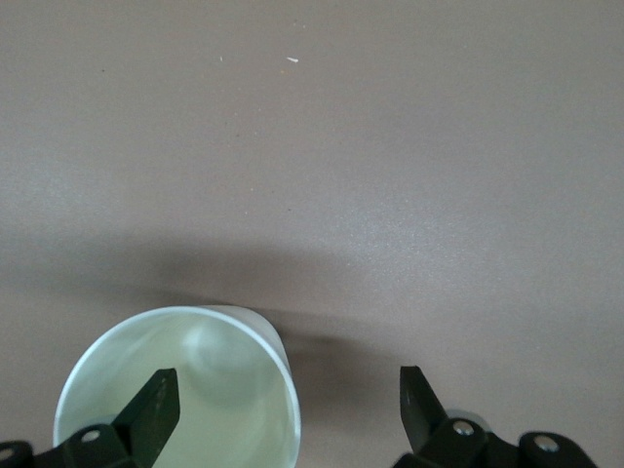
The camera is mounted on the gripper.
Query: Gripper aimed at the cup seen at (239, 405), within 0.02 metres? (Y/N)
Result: N.
